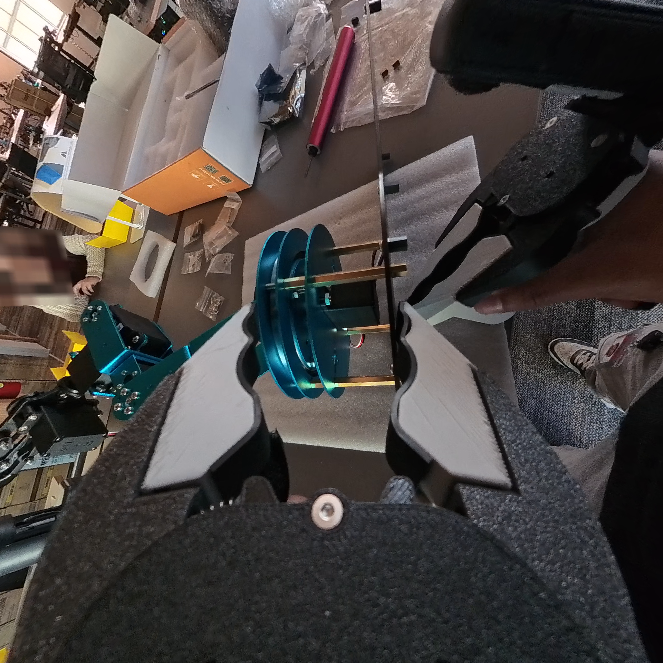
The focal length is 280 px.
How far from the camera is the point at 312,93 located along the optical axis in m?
0.399

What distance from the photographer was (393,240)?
0.460 feet

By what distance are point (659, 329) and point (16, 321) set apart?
741.4cm

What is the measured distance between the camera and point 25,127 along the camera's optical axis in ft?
15.617

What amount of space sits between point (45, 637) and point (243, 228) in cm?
45.6

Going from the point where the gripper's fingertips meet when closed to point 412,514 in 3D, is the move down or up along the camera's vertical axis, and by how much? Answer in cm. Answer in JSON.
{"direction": "down", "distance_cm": 4.8}

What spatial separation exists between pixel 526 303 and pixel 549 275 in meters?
0.019

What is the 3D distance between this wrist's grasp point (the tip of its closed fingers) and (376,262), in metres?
0.152

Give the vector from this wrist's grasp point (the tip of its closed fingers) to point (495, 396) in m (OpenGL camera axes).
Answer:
(0.048, -0.033, 0.072)

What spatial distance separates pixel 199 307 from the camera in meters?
0.465

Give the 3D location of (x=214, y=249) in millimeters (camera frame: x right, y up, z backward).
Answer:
(-191, 135, -457)

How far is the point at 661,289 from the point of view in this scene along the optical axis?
138 millimetres

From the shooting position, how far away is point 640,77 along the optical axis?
0.106 meters

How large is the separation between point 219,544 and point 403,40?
0.472 metres

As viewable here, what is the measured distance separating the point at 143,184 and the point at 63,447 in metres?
0.455

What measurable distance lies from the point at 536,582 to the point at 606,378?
57.9 cm

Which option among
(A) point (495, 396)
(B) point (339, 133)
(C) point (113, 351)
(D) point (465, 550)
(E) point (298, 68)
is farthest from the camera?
(E) point (298, 68)

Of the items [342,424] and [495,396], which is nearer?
[495,396]

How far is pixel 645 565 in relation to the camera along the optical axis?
0.676 feet

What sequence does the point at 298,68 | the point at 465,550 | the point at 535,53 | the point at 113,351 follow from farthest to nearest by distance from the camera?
the point at 298,68 → the point at 113,351 → the point at 535,53 → the point at 465,550

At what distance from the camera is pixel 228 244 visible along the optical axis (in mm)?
452

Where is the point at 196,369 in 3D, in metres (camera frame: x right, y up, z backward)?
(-0.044, -0.012, -0.090)

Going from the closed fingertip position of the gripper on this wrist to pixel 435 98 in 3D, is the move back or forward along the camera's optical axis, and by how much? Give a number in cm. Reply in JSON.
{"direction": "forward", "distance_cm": 13.4}

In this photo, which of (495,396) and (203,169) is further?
(203,169)

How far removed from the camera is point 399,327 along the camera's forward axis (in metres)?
0.127

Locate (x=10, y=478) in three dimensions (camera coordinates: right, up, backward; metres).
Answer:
(-0.292, -0.134, -0.253)

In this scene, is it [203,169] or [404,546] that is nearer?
[404,546]
